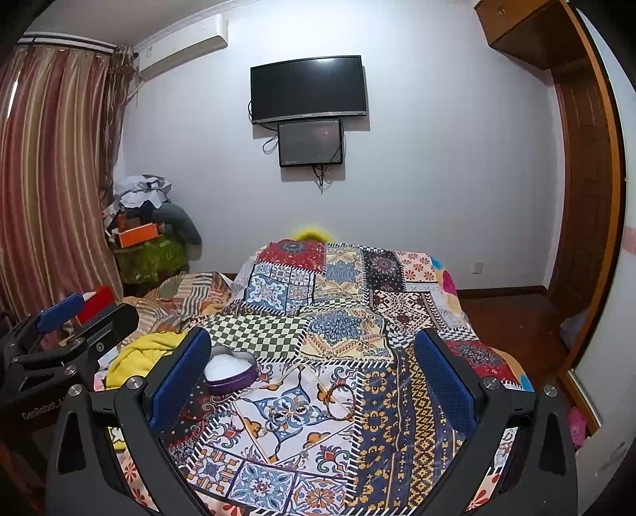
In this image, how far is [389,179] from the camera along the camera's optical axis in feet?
4.745

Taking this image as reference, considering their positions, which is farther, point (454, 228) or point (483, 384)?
point (454, 228)

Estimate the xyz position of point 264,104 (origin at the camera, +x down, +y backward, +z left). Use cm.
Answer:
(-101.6, -132.0, 29.4)

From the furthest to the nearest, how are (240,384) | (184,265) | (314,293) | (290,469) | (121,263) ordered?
(184,265), (121,263), (314,293), (240,384), (290,469)

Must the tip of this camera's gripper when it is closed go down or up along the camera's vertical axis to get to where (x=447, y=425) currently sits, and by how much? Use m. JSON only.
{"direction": "down", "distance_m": 0.158}

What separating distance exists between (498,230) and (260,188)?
1760mm

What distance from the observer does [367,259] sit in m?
0.893

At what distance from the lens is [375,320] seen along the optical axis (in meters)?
0.569

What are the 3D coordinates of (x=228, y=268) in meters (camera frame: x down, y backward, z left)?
(0.045, -1.847, 0.636)

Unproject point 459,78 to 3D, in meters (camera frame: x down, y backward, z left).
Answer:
(-1.262, -1.089, -1.023)

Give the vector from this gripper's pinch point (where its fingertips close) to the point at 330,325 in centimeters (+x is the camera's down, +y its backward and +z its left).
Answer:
(9.1, -35.9, -4.0)

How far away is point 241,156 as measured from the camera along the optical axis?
1524 millimetres

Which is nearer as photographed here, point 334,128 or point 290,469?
point 290,469

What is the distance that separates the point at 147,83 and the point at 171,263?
1672 millimetres

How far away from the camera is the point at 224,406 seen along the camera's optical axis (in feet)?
1.040

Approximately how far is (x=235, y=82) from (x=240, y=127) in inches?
14.56

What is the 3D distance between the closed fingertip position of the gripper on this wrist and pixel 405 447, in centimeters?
22.2

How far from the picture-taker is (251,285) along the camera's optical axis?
749 mm

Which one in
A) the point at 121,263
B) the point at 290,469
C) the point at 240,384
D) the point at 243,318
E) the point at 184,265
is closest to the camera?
the point at 290,469

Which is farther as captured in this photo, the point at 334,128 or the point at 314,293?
the point at 334,128

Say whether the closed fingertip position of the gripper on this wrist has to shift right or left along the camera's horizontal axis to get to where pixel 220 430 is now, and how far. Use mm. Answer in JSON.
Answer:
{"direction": "left", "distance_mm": 127}

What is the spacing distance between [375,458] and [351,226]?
1.475 metres

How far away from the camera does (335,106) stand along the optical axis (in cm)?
127.0

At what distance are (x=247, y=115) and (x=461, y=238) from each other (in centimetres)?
171.7

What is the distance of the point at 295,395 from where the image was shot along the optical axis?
357mm

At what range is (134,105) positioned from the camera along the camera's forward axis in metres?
1.443

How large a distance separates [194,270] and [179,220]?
508mm
